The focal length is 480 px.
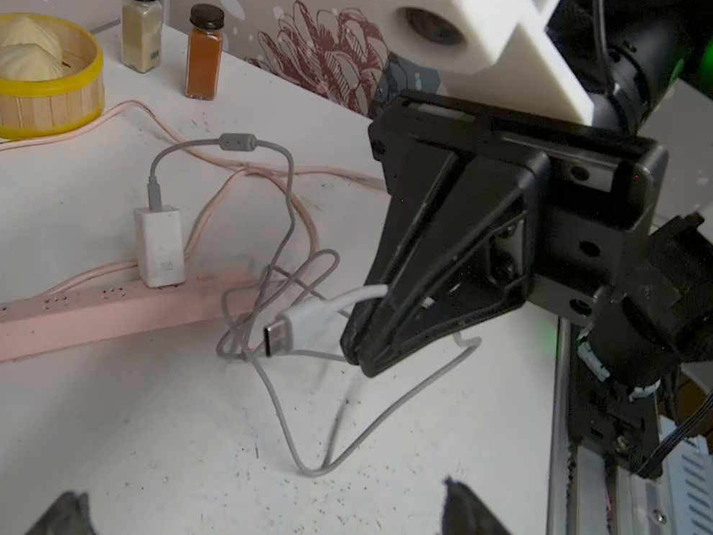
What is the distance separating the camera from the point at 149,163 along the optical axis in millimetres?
511

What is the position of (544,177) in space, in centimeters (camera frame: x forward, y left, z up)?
(18.0, -6.1, 2.9)

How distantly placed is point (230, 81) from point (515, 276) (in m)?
0.594

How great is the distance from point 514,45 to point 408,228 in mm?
63

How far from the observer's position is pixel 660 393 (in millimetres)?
515

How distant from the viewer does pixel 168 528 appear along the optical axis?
300 millimetres

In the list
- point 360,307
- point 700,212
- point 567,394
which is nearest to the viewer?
point 360,307

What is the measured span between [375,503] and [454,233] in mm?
252

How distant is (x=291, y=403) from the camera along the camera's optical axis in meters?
0.386

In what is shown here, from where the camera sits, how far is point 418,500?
378 millimetres

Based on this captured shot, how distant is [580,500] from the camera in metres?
0.429

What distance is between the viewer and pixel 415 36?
0.146 metres

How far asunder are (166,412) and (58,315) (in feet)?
0.340

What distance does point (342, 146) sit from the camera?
0.651m

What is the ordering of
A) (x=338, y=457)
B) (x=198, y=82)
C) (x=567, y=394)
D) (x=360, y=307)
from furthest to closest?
(x=198, y=82)
(x=567, y=394)
(x=338, y=457)
(x=360, y=307)

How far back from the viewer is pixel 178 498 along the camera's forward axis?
1.026 ft

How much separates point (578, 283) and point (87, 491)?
0.985 feet

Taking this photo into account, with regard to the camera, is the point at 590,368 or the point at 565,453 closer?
the point at 565,453

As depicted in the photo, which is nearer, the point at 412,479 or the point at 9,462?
the point at 9,462

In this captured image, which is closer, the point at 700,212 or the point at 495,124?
the point at 495,124

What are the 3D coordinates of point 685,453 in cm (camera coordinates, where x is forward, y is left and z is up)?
(49.5, -27.2, -14.7)

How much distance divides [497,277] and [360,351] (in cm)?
6.5

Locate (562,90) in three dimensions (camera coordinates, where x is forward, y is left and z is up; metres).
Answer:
(0.169, -0.063, 0.054)
